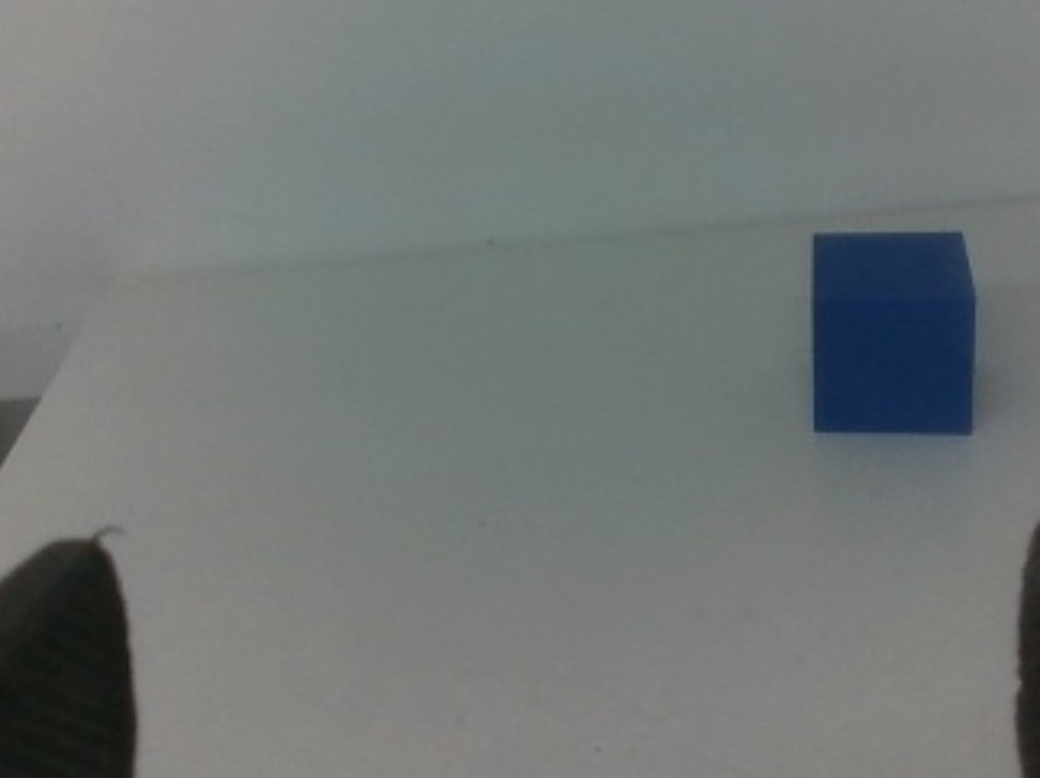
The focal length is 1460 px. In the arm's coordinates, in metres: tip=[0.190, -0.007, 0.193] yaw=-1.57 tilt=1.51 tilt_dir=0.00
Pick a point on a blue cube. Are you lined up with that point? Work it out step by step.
Blue cube: at (889, 330)
Spot straight below the gripper: below the image
Offset right in the image ~ 0.103 m
Offset up in the image ~ 0.318 m
Image right, in the arm's axes = (cos(yaw), sin(yaw)) = (cos(-1.57), sin(-1.57)) = (0.001, -1.000)
Image up, in the arm's axes = (-sin(yaw), cos(yaw)) = (1.000, 0.001)
Move = offset right * image right + offset up * image up = 0.103 * (0.001, -1.000) + 0.318 * (1.000, 0.001) = (0.318, -0.103) m
Goal = tip + move = (0.190, -0.007) + (0.318, -0.103) = (0.508, -0.110) m
Length of the move = sqrt(0.318**2 + (-0.103)**2) = 0.334 m
Lined up (within 0.02 m)? 0.334 >= 0.02, so no
